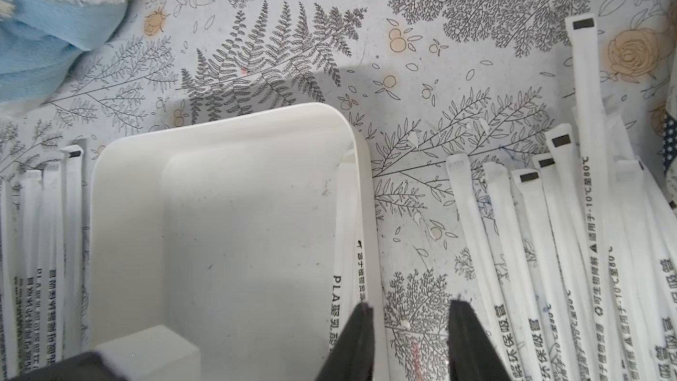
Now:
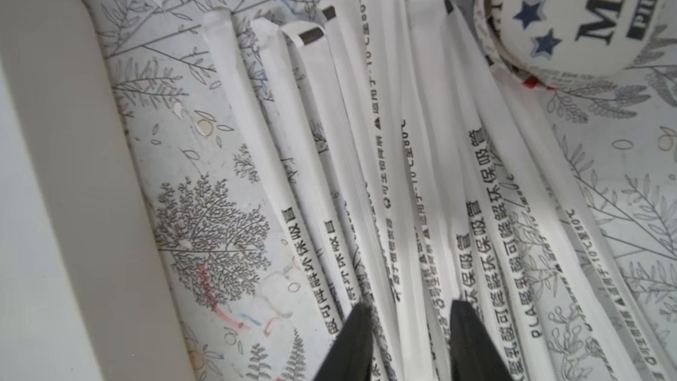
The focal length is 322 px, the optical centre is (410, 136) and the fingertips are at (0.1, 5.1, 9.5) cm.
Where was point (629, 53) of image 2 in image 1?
out of view
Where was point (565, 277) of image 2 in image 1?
out of view
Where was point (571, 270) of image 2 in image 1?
out of view
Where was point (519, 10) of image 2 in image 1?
out of view
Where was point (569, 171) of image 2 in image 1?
out of view
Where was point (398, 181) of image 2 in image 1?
[607, 294]
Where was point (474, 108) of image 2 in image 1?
[663, 242]
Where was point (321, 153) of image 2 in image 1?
[528, 262]
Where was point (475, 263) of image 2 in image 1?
[671, 374]
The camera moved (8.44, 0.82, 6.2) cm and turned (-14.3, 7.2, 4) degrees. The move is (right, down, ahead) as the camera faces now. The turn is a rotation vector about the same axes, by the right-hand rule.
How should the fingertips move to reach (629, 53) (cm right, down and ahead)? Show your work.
In image 1: out of view, so can't triangulate
Depth ≈ 10.5 cm
Right of the camera ≈ 7.2 cm
Down from the camera ≈ -2.5 cm
Offset = (right, down, depth) - fingertips = (7.2, -2.5, 10.5) - (0.1, 5.1, 9.5) = (7.1, -7.6, 1.0) cm
Between the fingers? no
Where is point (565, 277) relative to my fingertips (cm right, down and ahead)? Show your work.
In image 1: out of view, so can't triangulate
Depth ≈ 13.3 cm
Right of the camera ≈ 6.4 cm
Down from the camera ≈ 5.4 cm
Offset = (right, down, depth) - fingertips = (6.4, 5.4, 13.3) - (0.1, 5.1, 9.5) = (6.3, 0.3, 3.8) cm
Between the fingers? no
